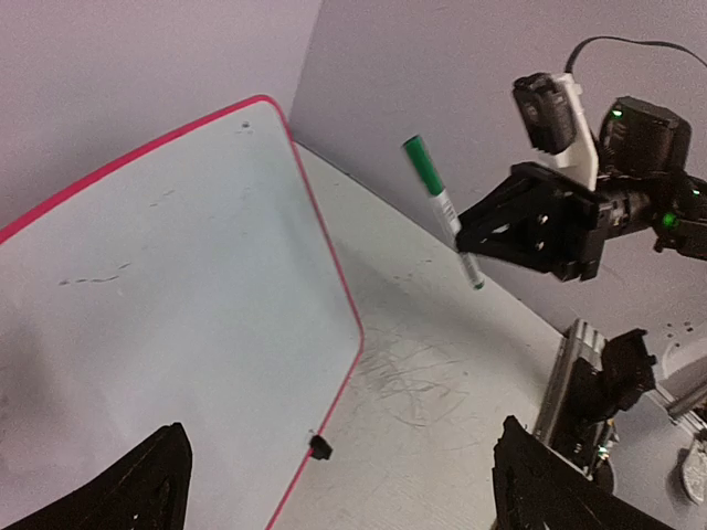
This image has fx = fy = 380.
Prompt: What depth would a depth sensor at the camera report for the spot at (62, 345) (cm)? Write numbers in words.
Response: fifteen centimetres

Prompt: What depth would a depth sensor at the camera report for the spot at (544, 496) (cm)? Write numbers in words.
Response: six centimetres

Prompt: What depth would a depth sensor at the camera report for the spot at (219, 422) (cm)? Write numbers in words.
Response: twenty-four centimetres

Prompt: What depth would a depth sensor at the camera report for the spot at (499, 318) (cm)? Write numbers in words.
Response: fifty-eight centimetres

